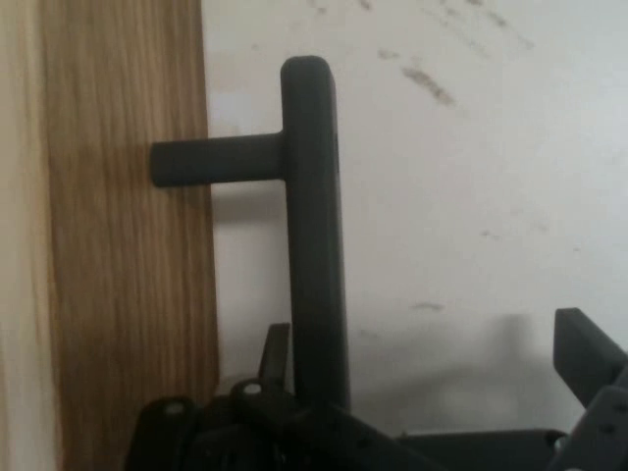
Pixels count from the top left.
is the surface at (486,22) further away than 52 centimeters from cam
no
How much distance lies between the surface at (343,101) and the surface at (456,359), point to point?
~10.9 centimeters
How long would a straight line from the surface at (486,22) to the surface at (477,191) be?
~6.4 centimeters
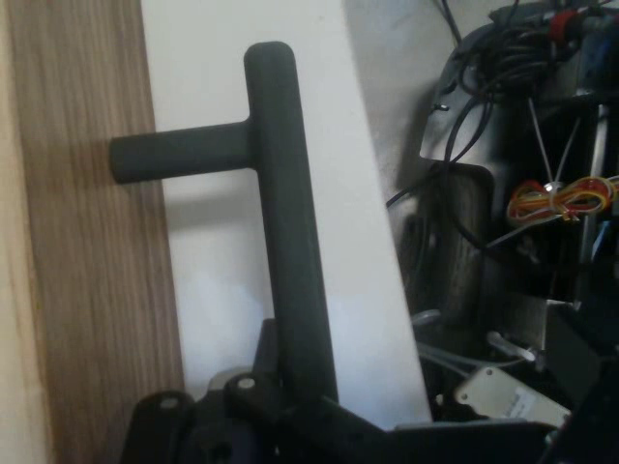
is the dark T-shaped handle near (280,193) further away than 7 centimeters from cam
yes
How much distance lies between the surface at (173,143) and the surface at (237,66), point to point?
~9.1 centimeters
How long would a straight line from the surface at (278,232) to the dark T-shaped handle near (280,193) be?
~1.0 centimeters
